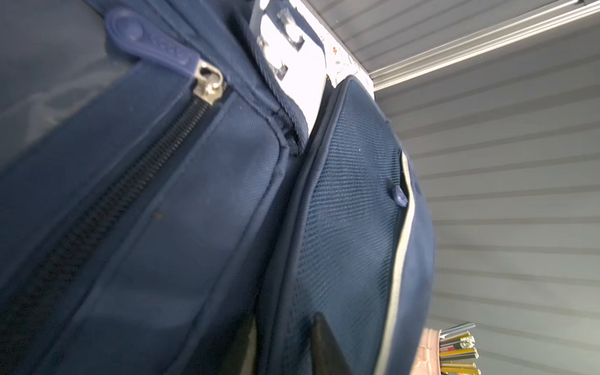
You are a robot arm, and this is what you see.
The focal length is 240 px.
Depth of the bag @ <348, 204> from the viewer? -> 5.5 inches
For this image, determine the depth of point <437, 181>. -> 25.1 inches
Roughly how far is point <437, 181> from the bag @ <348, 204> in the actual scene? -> 23.2 inches
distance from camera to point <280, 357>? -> 3.0 inches
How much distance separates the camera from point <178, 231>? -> 3.0 inches
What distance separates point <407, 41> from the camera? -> 23.0 inches
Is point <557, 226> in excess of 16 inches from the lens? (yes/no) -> Yes
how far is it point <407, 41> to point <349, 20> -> 6.6 inches
